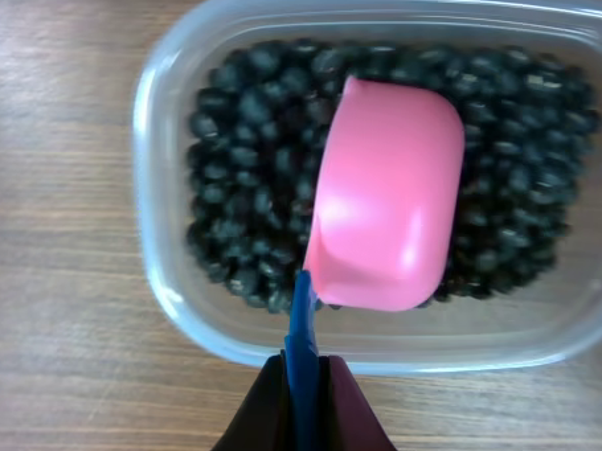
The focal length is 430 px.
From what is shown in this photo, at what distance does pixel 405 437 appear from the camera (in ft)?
0.811

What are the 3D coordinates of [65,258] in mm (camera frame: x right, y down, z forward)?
(-115, 16, 210)

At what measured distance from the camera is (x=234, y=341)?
14.3cm

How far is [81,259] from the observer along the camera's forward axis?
0.689ft

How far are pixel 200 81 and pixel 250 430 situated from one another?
0.103 m

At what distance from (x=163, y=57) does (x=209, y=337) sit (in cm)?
8.6

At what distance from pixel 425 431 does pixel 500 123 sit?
0.601 ft

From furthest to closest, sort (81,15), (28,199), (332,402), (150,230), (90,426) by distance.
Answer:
(90,426), (28,199), (81,15), (150,230), (332,402)

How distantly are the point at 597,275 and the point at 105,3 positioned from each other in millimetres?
263

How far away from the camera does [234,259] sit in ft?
0.497

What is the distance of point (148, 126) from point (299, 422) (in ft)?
0.290

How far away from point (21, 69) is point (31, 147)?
0.033 metres

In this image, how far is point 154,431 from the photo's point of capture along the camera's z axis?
9.58 inches

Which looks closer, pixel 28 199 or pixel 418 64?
pixel 418 64

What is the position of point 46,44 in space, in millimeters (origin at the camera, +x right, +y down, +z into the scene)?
(-107, -76, 179)

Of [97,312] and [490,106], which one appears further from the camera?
[97,312]

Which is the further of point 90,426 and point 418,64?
point 90,426

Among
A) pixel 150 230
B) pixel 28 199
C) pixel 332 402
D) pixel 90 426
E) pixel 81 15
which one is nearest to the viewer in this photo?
pixel 332 402

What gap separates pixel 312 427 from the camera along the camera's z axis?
7.3 centimetres

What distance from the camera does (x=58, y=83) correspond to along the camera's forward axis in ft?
0.604

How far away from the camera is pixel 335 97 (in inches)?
5.36

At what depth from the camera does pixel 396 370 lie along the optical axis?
232 millimetres

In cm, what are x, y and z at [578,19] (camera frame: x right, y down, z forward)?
(11.7, -8.7, 17.6)
